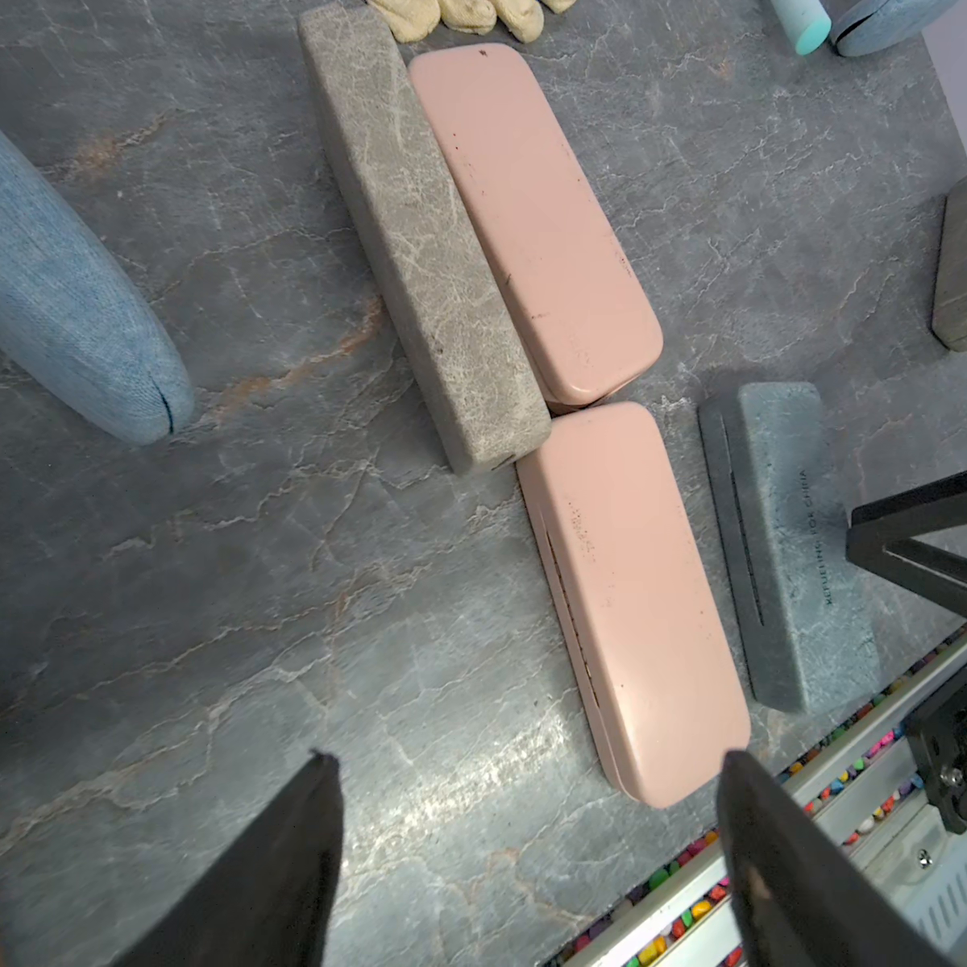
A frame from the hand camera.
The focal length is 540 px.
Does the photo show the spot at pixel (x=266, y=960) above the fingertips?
No.
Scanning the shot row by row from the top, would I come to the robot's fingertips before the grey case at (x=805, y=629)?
No.
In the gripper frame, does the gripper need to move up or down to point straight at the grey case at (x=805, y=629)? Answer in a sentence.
Move down.
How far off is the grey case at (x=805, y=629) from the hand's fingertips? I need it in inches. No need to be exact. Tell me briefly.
About 9 inches from the grey case at (x=805, y=629).
